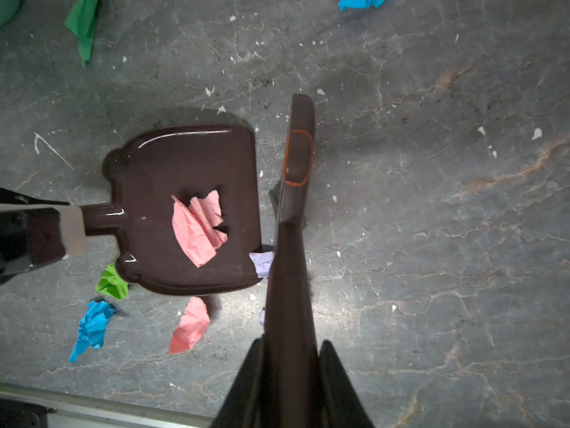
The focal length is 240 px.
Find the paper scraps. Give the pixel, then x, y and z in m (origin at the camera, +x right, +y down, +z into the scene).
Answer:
[198, 230], at (-0.089, 0.016, 0.252)

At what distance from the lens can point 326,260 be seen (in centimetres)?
26.1

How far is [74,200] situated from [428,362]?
45.9cm

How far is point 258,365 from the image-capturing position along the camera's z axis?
77mm

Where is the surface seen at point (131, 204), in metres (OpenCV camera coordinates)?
(-0.156, -0.009, 0.250)

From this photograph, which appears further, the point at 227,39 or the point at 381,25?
the point at 227,39

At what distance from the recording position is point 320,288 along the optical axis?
26.5 centimetres

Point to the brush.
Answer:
(298, 156)

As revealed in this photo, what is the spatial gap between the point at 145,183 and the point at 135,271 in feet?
0.286

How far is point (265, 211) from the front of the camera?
27.0cm

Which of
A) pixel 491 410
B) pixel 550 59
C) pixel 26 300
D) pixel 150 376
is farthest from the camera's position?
pixel 26 300

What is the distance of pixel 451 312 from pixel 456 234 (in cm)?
7.6

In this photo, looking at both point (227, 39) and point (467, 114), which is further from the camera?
point (227, 39)

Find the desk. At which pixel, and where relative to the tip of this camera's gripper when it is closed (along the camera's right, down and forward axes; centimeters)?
[482, 260], offset (19.6, -0.8, 13.8)

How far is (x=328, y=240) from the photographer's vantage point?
10.20 inches

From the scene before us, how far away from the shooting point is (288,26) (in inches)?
9.88

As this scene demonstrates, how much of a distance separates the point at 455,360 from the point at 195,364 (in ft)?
0.975

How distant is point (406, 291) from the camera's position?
0.813 ft

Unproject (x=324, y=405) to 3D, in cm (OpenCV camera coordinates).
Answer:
(1.2, 5.3, 7.0)

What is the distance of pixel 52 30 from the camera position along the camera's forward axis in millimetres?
302

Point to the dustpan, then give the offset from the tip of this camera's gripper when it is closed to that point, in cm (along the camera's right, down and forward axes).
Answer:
(172, 167), offset (-12.2, -9.7, 16.7)
